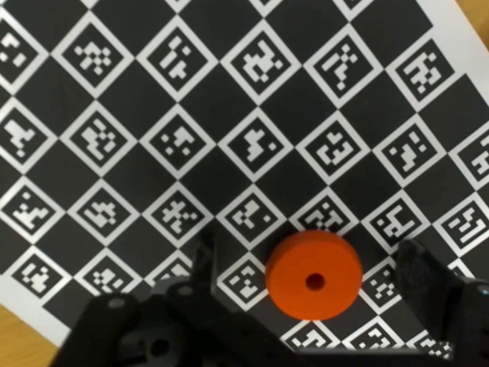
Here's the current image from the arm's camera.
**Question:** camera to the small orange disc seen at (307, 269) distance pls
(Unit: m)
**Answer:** Around 0.151 meters.

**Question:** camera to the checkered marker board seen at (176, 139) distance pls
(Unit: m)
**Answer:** Around 0.146 meters.

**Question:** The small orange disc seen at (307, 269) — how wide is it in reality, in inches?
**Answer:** Looks like 1.4 inches.

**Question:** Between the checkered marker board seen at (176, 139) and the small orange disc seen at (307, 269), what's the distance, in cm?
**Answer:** 6.7 centimeters

